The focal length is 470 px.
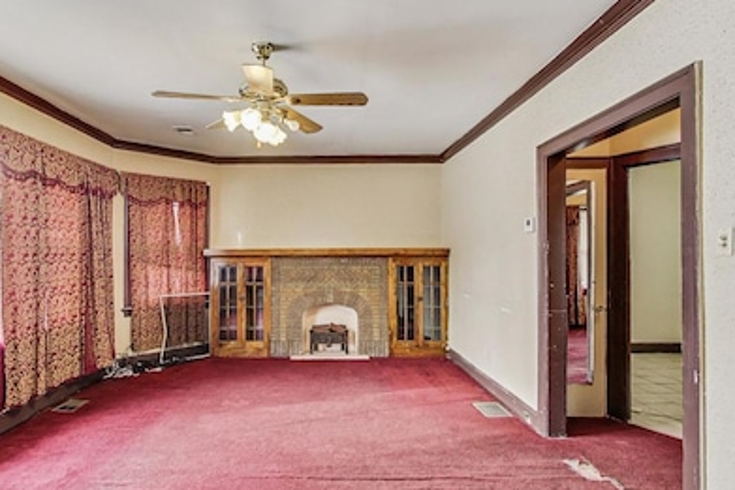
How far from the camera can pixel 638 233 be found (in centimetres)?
678

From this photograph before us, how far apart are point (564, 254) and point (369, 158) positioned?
3.27 m

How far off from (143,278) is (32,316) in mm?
1655

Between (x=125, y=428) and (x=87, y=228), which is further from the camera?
(x=87, y=228)

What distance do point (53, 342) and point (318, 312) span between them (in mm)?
3151

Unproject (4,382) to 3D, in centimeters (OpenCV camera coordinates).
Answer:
(-264, 100, 309)

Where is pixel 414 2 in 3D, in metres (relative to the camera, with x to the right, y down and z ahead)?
(0.22, -1.22, 2.46)

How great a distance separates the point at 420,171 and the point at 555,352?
135 inches

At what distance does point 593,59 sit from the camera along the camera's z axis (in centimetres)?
289

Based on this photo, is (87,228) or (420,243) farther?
(420,243)

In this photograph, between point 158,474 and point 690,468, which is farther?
point 158,474

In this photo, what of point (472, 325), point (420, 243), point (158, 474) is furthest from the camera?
point (420, 243)

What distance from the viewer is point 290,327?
5.89 m

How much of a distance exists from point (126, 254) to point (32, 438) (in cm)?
225

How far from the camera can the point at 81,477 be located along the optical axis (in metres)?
2.51

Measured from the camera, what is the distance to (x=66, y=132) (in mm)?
4093

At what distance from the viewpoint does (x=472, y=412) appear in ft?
12.8

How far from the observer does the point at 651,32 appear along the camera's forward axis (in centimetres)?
239

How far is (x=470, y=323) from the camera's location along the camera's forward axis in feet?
17.0

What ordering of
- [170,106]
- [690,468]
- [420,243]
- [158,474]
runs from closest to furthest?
[690,468]
[158,474]
[170,106]
[420,243]

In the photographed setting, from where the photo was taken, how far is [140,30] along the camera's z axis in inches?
103

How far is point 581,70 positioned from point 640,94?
2.12 feet

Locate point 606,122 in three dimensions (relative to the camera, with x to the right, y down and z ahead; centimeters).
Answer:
(128, -66, 274)
